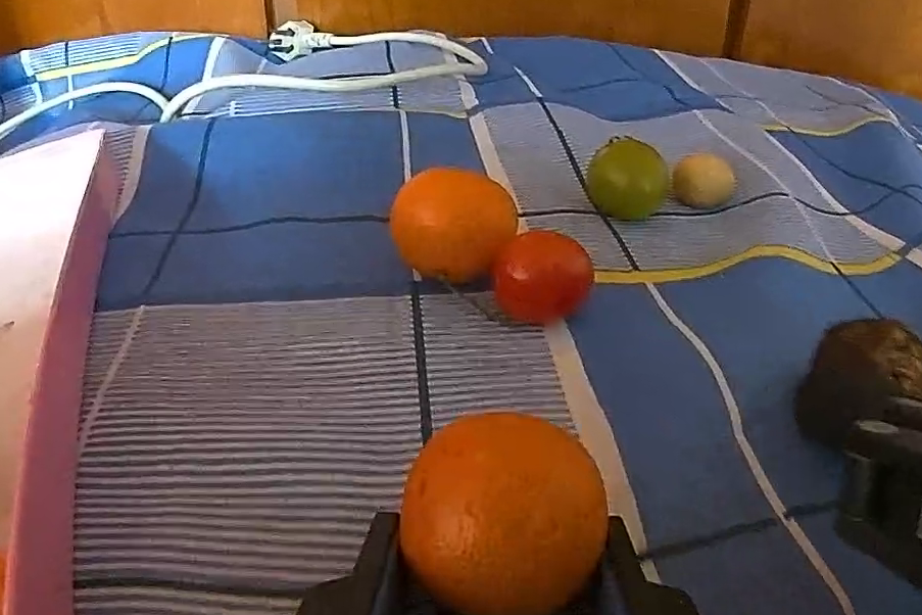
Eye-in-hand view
width of the red tomato at (544, 276) in scene = 2.9 cm
the green fruit at (627, 177) → the blue checked cloth at (296, 392) length = 15.0 cm
the blue checked cloth at (296, 392) distance to camera = 16.1 cm
farther item, the pink tray at (51, 392) vs the green fruit at (627, 177) = the green fruit
closer: the small yellow fruit at (704, 180) or the red tomato at (544, 276) = the red tomato
